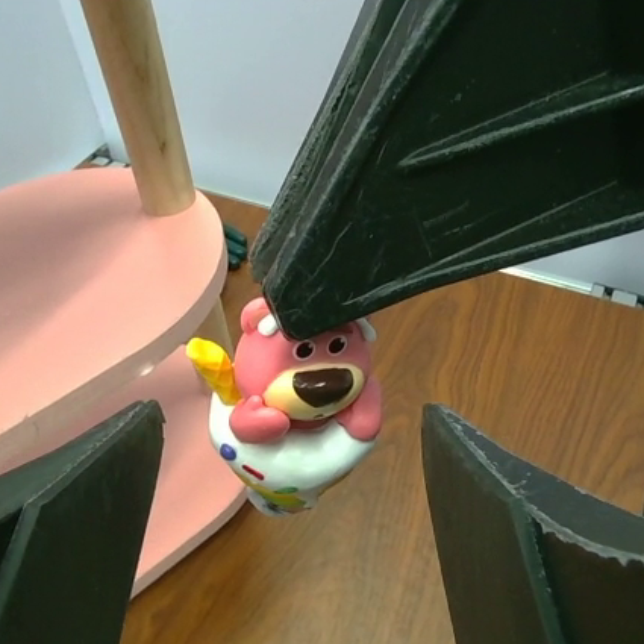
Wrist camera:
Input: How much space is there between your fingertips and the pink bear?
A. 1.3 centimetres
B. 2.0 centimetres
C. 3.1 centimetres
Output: C. 3.1 centimetres
